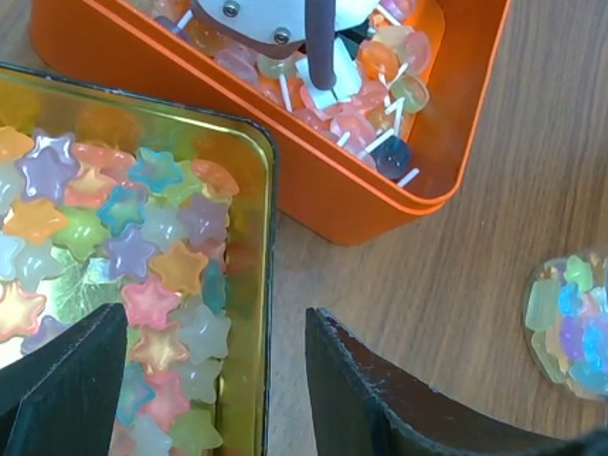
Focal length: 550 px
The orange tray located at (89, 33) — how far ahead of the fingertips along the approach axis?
Approximately 104 mm.
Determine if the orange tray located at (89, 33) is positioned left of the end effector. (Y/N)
Y
